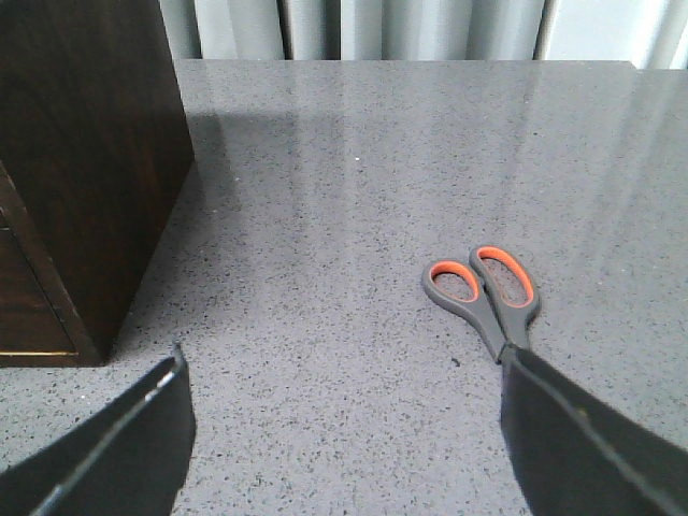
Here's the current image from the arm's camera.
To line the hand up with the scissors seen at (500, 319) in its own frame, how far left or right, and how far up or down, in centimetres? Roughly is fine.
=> Shift 10 cm right and 10 cm down.
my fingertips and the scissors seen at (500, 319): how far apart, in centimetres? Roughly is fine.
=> I'd put it at 26 cm.
